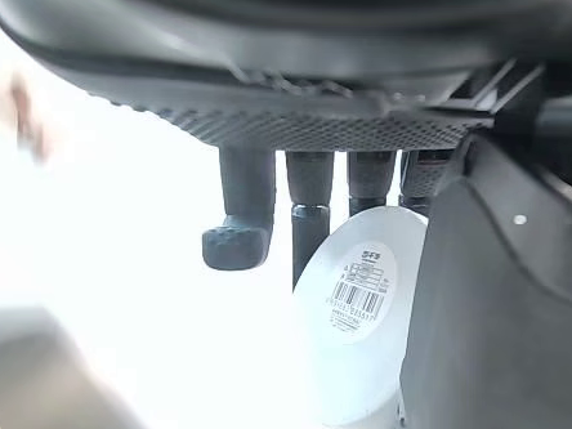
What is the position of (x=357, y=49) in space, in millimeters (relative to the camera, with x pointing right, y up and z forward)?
(9, 20, 48)

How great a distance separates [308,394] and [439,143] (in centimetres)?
7.2

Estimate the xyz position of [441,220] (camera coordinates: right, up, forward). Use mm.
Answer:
(25, -1, 58)

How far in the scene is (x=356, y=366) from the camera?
9.1 centimetres

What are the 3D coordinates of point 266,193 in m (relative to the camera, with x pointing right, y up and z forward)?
(-0.006, 0.007, 0.135)

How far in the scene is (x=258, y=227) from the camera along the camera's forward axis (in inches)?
5.34

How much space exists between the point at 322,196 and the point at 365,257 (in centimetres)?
4.4

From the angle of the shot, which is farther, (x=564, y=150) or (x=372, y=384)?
(x=372, y=384)

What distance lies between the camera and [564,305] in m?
0.041

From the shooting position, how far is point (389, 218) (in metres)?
0.110

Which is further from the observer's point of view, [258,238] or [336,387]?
[258,238]

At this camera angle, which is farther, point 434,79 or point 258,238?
point 258,238

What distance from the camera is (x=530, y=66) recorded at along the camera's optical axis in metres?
0.046

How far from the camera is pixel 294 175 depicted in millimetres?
144

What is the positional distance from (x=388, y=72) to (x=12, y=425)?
1.047ft

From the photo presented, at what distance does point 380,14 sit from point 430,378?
53 millimetres

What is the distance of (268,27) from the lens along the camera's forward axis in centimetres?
4.7

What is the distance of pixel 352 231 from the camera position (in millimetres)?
117

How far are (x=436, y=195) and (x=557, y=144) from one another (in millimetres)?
19

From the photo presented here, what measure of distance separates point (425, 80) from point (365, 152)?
79 mm

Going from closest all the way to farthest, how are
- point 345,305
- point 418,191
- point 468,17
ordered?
1. point 468,17
2. point 345,305
3. point 418,191

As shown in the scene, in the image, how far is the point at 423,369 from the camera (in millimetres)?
61

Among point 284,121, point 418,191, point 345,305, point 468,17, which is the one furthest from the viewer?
point 418,191
